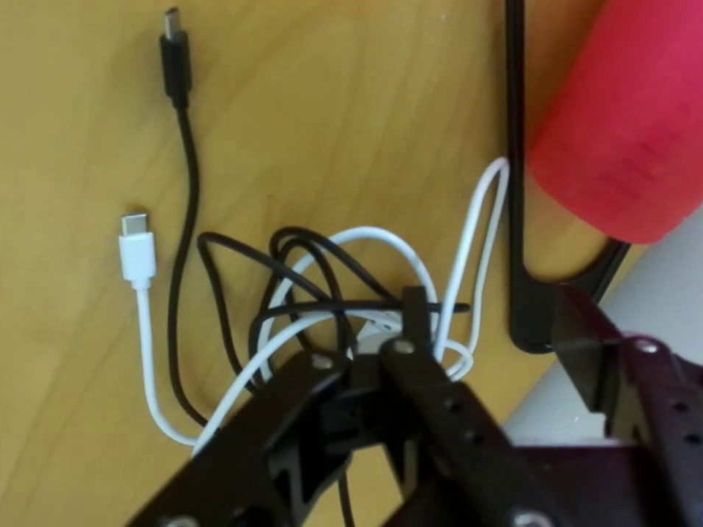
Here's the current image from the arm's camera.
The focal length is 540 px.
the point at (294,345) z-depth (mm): 235
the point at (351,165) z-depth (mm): 198
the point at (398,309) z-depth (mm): 206
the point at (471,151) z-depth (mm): 207
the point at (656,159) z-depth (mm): 165
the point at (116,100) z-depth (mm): 170
